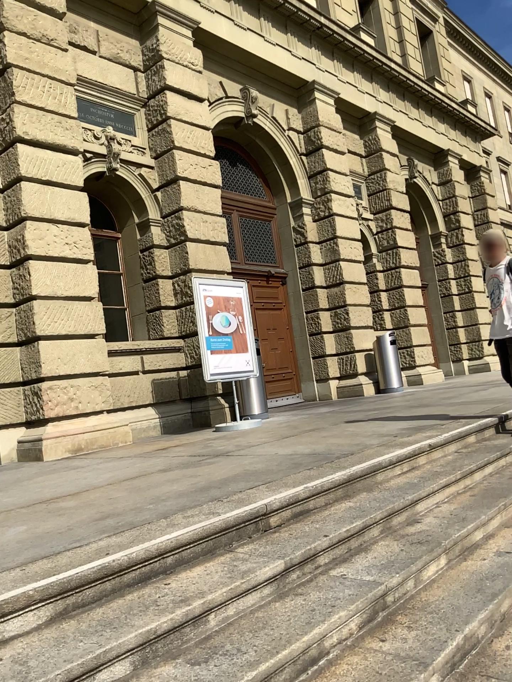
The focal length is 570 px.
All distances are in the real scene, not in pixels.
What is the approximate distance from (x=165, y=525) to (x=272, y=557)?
49 cm

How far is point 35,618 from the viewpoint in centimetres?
189

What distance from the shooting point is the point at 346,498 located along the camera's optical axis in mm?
3209

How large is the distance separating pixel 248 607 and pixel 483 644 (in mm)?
896

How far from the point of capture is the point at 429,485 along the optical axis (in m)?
3.48

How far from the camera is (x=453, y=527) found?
294 centimetres

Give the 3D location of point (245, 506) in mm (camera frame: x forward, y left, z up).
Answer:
(2832, 47, -860)

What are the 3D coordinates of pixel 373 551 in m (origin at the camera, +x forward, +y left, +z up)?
(2.67, -0.56, -1.03)

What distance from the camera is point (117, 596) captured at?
2082mm

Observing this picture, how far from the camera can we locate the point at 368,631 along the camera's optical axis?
2.16 m

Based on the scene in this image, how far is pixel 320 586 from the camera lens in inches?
92.2

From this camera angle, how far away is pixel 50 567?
2041mm

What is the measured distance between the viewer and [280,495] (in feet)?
10.2

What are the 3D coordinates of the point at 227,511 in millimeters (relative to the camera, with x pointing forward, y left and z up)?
(2713, 134, -850)
